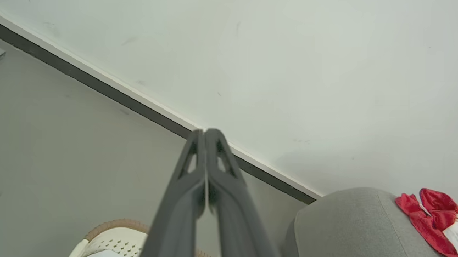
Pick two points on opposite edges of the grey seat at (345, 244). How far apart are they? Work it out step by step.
Real size ~ 30.4 cm
Edge pixels: (284, 244), (427, 244)
Apparent size = 427 - 284 = 143 px
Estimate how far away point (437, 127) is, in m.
0.73
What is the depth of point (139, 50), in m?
0.68
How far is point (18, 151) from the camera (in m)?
0.54
